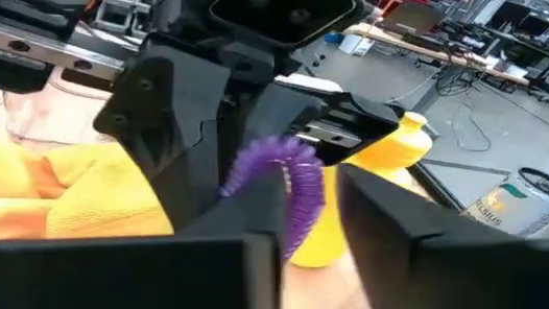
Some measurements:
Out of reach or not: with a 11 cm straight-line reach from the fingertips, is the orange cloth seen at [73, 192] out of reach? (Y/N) Y
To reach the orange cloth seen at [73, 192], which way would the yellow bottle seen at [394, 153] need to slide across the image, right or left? left
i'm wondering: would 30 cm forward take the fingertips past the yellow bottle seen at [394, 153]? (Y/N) Y
